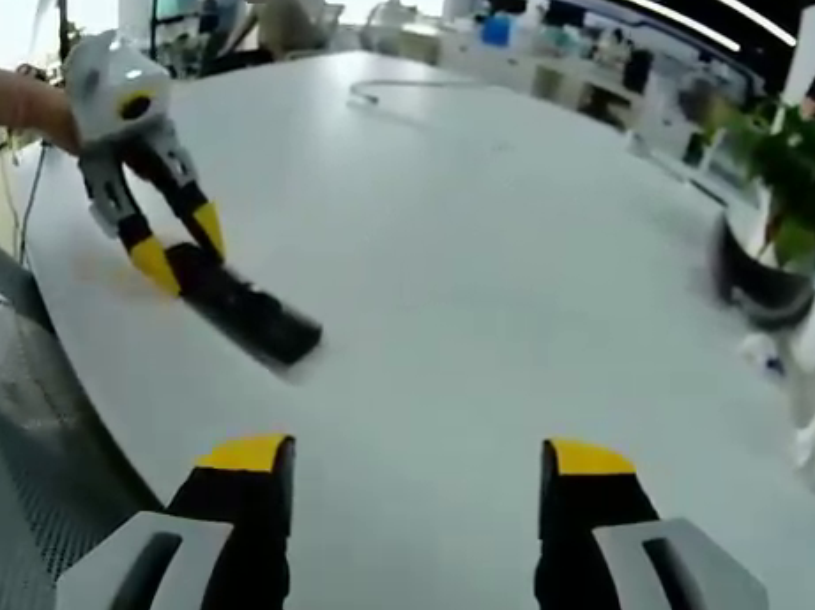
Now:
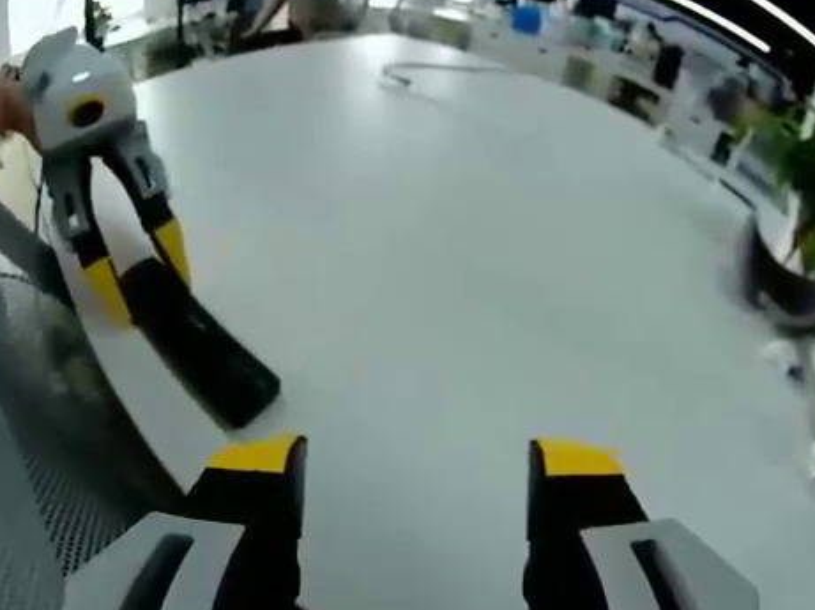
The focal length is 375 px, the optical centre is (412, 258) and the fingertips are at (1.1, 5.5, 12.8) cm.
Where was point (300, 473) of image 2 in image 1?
[288, 472]
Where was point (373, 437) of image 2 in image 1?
[359, 439]
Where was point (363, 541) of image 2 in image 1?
[353, 541]
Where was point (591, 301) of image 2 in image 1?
[563, 307]
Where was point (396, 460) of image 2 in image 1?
[383, 461]
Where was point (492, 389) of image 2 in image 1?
[474, 393]
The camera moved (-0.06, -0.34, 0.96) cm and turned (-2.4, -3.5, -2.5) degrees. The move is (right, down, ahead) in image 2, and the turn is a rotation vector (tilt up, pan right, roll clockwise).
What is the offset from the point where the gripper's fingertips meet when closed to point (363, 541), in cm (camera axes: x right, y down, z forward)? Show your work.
Same point in image 1: (353, 541)
Lens distortion: large, but it has little effect on this depth
Corrected for the turn = (353, 541) rotated by (2.4, 3.5, 2.5) degrees = (366, 513)
Parallax in y = 513 − 541 = -28 px
Pixels from centre = 513 − 258 = 255 px
Depth = (focal length × move down − pixels from centre × move ahead) / parallax = (375 × (-0.34) − 255 × 0.96) / (-28) = (-127.5 − 244.8) / (-28) = -372.3 / (-28) = 13.3 cm
Right of the camera ≈ -2.2 cm
Down from the camera ≈ 12.8 cm
From the fingertips = (right, down, depth) − fingertips = (-2.2, 12.8, 13.3) − (1.1, 5.5, 12.8) = (-3.3, 7.3, 0.5) cm
Between the fingers? no
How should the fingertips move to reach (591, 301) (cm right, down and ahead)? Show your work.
Same point in image 1: (563, 307)
Lens distortion: too large to triangulate
Depth by eye ≈ 27.7 cm
Right of the camera ≈ 14.5 cm
Down from the camera ≈ 3.5 cm
From the fingertips = (right, down, depth) − fingertips = (14.5, 3.5, 27.7) − (1.1, 5.5, 12.8) = (13.4, -2.0, 14.9) cm
Between the fingers? no
